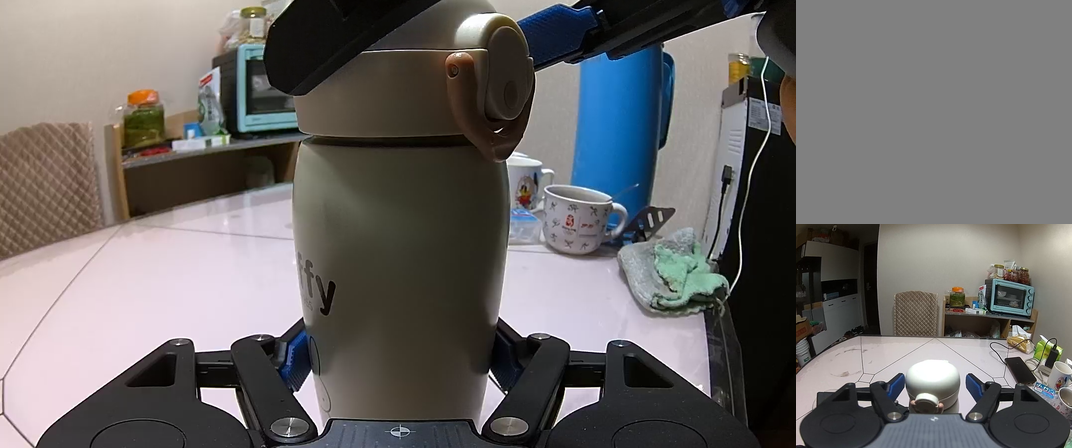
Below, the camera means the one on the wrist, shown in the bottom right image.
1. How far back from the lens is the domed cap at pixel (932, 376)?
Approximately 0.120 m.
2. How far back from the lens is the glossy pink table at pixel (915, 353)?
Approximately 0.567 m.
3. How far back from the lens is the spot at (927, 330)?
Approximately 1.351 m.
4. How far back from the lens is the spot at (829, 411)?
Approximately 0.046 m.
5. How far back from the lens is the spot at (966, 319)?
Approximately 1.320 m.
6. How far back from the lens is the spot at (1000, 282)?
Approximately 1.033 m.
